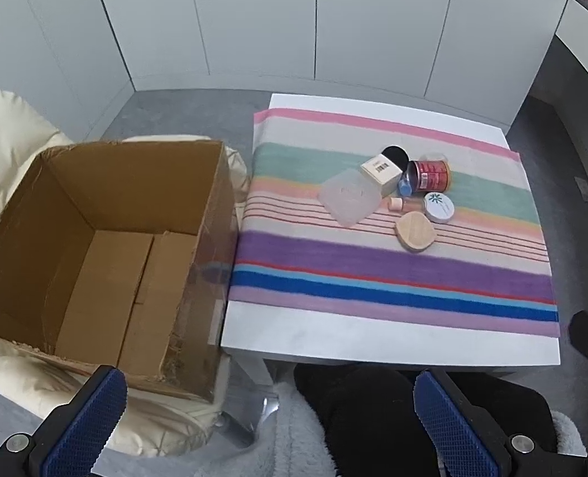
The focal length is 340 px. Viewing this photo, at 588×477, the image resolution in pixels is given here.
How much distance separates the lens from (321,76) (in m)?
1.339

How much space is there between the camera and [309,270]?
1.612 ft

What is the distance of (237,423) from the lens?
0.664m

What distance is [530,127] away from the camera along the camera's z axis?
1.416 meters

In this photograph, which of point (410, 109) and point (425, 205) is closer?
point (425, 205)

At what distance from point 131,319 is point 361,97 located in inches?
50.94

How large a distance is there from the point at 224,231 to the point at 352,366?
0.806ft

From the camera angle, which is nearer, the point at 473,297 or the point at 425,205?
the point at 473,297

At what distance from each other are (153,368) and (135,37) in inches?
56.77

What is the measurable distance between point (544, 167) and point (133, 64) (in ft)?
6.511

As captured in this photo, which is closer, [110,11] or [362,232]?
[362,232]

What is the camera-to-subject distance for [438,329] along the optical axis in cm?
44.7

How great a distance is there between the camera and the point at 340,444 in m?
0.302

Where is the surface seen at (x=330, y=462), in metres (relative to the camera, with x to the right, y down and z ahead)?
(0.043, 0.234, 0.305)

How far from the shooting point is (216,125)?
1328 millimetres

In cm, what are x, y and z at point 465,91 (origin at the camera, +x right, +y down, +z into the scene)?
(72.7, -62.9, 122.3)

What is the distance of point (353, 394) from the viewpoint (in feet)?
1.124

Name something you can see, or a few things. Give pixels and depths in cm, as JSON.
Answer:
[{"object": "white round tin", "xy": [439, 208], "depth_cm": 53.4}, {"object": "red tin", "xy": [431, 174], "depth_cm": 52.8}, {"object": "black disc", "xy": [396, 154], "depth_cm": 57.0}, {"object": "frosted square lid", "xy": [350, 196], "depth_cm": 53.4}, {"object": "striped cloth", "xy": [383, 274], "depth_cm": 49.0}]
